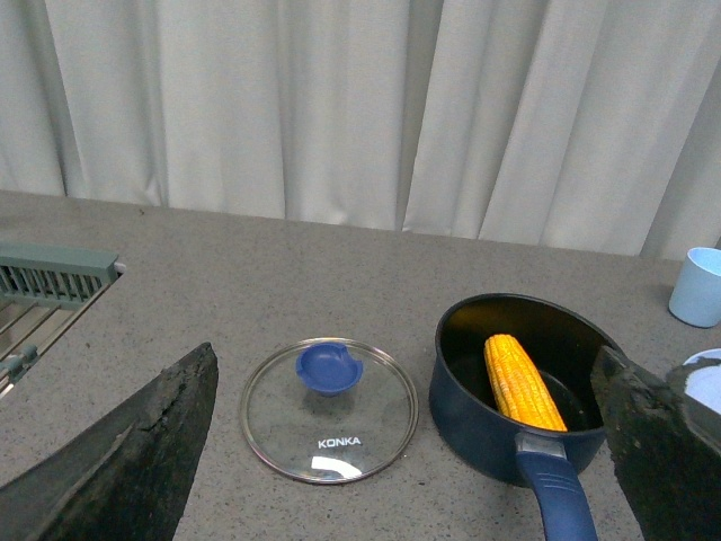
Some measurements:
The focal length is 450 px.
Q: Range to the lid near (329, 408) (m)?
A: 0.425 m
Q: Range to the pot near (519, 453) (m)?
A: 0.315 m
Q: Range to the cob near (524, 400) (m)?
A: 0.374 m
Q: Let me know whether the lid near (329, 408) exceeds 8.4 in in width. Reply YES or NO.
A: NO
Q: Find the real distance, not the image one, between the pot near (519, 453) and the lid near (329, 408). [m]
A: 0.179 m
